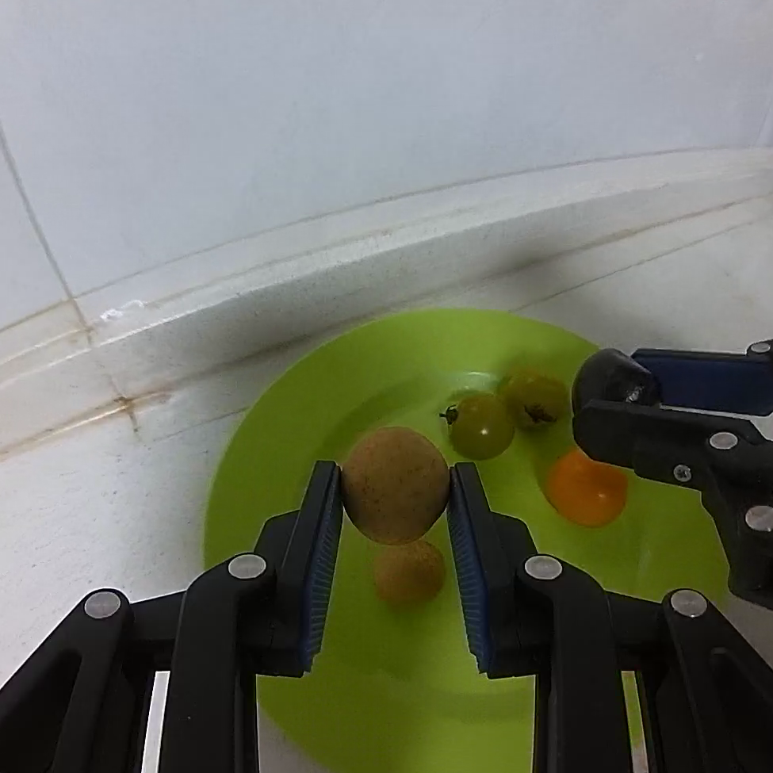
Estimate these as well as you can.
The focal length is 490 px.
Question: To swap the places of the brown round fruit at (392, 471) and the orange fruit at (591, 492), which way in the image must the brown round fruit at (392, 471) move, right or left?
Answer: Right

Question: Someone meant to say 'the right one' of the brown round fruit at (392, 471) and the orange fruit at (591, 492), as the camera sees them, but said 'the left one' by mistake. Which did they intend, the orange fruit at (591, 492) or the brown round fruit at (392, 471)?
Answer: The orange fruit

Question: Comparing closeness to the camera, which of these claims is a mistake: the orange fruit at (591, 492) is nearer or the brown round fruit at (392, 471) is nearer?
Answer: The orange fruit is nearer

